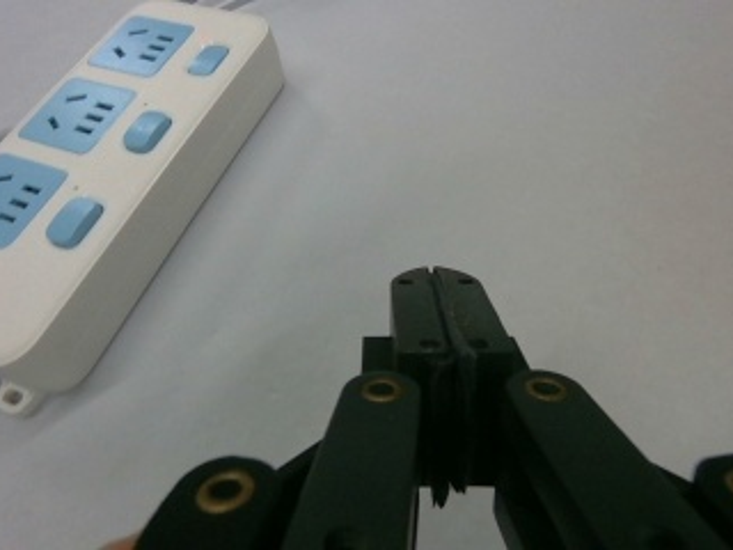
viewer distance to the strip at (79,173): 17.9 cm
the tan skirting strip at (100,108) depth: Tan skirting strip not found
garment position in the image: Not in the image
